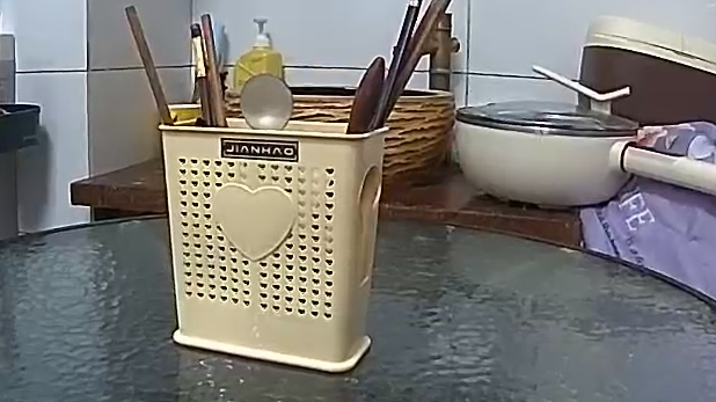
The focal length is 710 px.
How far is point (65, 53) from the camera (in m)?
1.20
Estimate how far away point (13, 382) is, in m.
0.44
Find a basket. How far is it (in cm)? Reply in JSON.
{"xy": [272, 214], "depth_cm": 45.5}
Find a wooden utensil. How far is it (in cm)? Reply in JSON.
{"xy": [370, 89], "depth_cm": 42.7}
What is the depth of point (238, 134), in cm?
45.2
